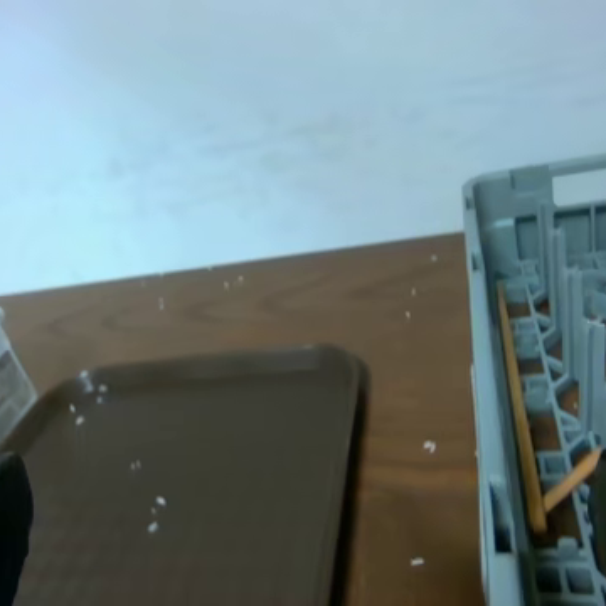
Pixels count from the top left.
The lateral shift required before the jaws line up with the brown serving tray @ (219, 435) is 7.3 centimetres to the left.
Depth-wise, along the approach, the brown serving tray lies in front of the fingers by 26.3 centimetres.
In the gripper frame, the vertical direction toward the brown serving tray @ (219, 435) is down.
